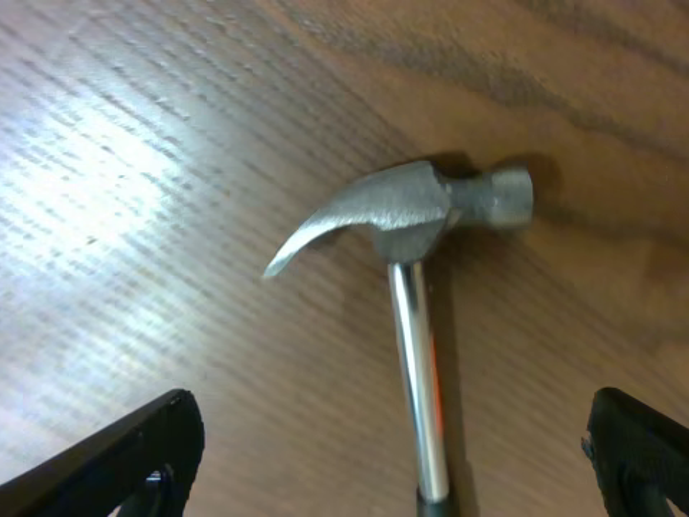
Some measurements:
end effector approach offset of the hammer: 4 cm
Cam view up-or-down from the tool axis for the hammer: up
